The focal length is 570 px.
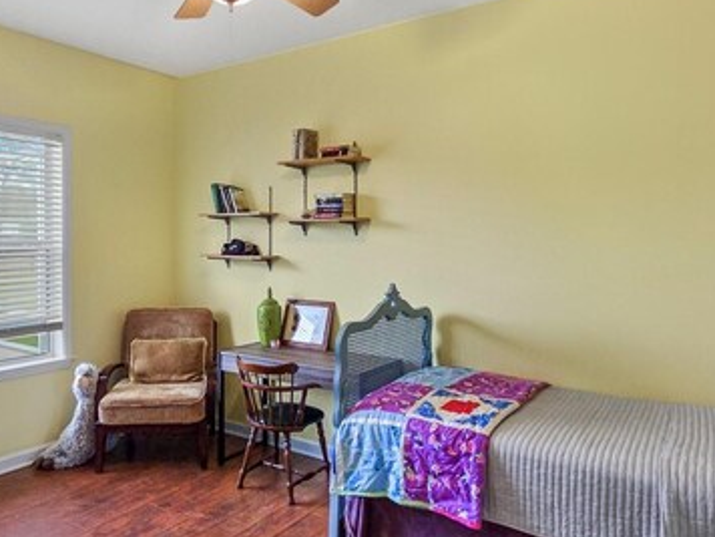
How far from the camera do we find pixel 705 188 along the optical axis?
8.48 ft

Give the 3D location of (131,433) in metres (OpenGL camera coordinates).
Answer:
(-1.35, -0.98, -3.23)

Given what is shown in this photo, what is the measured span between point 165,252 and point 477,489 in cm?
301

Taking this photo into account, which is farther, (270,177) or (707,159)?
(270,177)

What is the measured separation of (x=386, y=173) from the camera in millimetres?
3352

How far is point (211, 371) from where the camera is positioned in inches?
150

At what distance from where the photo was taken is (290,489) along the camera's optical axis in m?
2.95

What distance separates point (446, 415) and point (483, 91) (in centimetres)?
174

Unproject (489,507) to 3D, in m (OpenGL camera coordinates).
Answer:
(0.45, -0.84, -2.01)

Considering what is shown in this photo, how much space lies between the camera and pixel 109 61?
12.2 ft

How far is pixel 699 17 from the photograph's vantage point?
8.50 feet

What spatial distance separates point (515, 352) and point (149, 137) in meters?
2.87

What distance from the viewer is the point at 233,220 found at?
3964mm

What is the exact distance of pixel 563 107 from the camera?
9.43 ft

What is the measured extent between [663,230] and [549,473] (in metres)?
1.32

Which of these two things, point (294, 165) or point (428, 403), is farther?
point (294, 165)

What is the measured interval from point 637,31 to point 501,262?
1177 mm

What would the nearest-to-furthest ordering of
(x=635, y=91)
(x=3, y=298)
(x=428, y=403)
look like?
(x=428, y=403), (x=635, y=91), (x=3, y=298)

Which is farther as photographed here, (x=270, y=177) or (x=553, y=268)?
(x=270, y=177)

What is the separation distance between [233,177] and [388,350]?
1812 mm

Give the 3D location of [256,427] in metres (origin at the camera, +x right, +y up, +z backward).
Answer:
(-0.56, -0.87, -3.03)

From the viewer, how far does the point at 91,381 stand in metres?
3.30

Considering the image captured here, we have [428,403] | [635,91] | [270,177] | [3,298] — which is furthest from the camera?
[270,177]
